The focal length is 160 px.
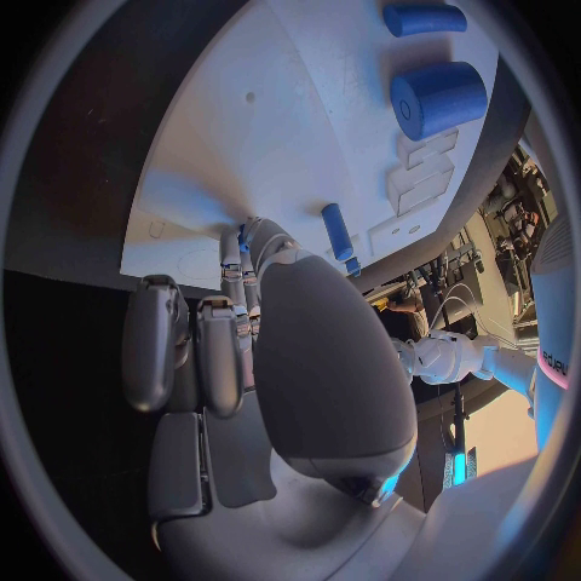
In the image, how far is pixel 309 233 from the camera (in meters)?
0.18

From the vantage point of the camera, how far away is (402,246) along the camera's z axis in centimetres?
29.0

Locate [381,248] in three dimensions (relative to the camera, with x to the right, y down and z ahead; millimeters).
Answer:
(177, -61, 269)

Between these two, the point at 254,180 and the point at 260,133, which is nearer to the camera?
the point at 260,133

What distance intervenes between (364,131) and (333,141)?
2.4cm

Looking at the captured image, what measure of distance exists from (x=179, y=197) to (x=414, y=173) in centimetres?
19.4

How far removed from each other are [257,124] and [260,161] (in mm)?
23

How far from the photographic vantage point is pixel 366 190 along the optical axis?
138mm

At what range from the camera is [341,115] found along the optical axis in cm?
7.5

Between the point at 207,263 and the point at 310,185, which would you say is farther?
the point at 207,263

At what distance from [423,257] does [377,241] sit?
1.306ft

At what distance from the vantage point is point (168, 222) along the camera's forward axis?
0.365 feet

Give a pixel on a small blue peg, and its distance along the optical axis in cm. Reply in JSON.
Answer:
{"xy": [339, 229], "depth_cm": 12.3}

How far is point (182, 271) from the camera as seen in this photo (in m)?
0.18

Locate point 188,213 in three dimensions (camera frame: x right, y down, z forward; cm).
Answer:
(-7.7, -4.8, 10.9)

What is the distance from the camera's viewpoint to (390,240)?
240mm

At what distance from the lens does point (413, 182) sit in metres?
0.11

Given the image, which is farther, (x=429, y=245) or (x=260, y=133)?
(x=429, y=245)
